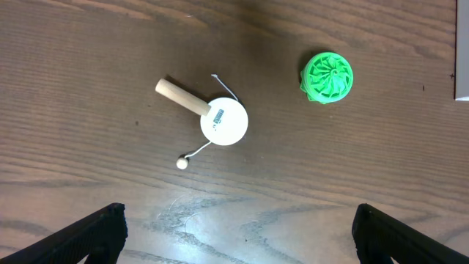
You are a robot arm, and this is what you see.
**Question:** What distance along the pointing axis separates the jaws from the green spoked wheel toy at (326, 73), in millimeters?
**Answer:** 171

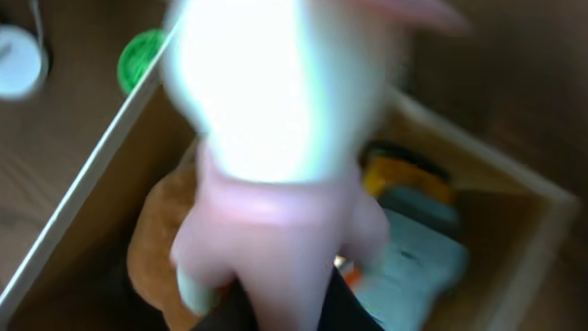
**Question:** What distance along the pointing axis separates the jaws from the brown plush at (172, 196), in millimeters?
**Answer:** 75

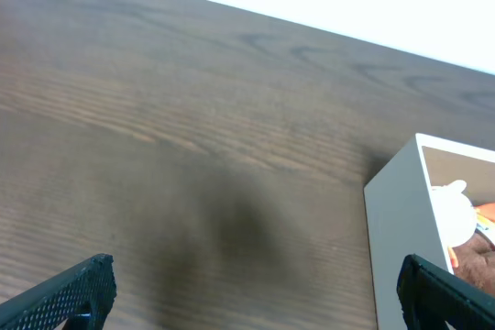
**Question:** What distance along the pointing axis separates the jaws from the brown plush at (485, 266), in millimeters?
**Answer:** 104

